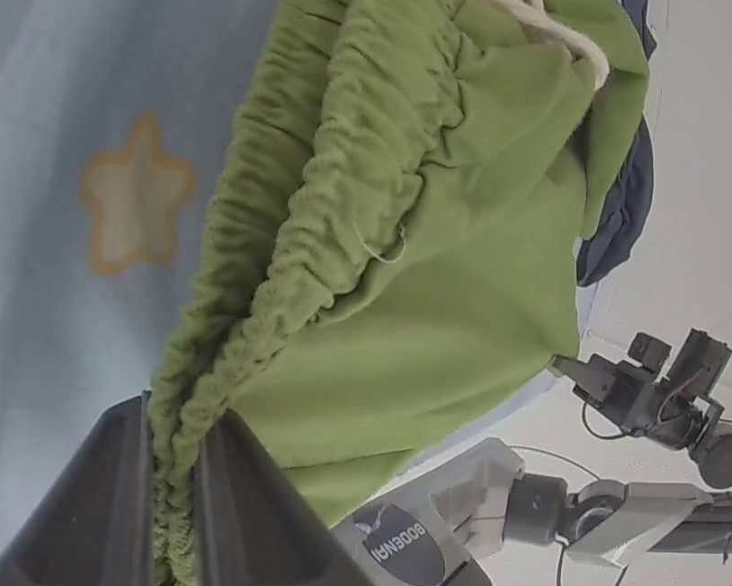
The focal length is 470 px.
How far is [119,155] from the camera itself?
0.090 metres

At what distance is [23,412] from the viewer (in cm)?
9.5

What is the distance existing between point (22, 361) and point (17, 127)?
5.5 centimetres

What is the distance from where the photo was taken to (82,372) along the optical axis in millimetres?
105

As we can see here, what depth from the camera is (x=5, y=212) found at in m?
0.073

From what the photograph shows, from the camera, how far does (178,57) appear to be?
9.3 cm

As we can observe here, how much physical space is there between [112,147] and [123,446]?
0.062m

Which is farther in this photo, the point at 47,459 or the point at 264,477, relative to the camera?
the point at 47,459

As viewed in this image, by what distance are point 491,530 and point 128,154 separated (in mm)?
589

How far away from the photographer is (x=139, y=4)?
0.079 metres

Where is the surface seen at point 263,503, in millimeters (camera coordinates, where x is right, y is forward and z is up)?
(-14, 72, -33)

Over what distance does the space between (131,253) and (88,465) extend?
54mm

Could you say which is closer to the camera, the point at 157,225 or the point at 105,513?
the point at 105,513

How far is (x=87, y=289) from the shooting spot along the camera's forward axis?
97mm

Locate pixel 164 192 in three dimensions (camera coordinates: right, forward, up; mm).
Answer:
(-47, 104, 23)

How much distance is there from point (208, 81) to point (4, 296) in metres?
0.071

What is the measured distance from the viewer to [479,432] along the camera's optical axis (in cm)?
56.2

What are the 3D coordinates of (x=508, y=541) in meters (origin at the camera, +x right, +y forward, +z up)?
(0.181, 0.568, -0.289)

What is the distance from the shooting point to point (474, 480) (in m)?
0.549

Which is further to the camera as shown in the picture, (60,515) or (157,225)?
(157,225)

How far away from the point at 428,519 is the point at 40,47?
1.353 ft
